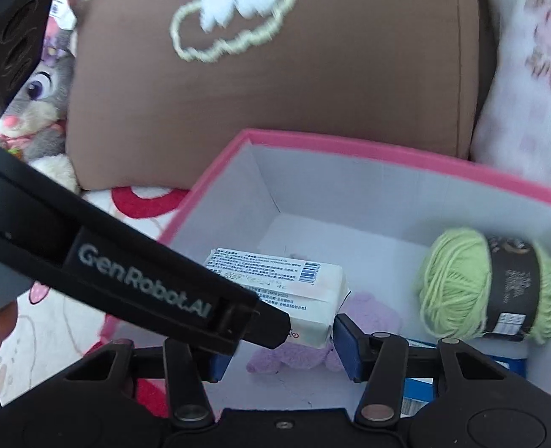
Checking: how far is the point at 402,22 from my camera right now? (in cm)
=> 16.6 cm.
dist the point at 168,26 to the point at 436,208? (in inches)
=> 12.2 in.
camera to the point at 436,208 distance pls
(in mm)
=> 221 mm.
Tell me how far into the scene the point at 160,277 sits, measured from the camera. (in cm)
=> 6.7 cm.
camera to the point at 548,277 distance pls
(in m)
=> 0.151 m.
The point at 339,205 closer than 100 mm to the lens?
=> No.
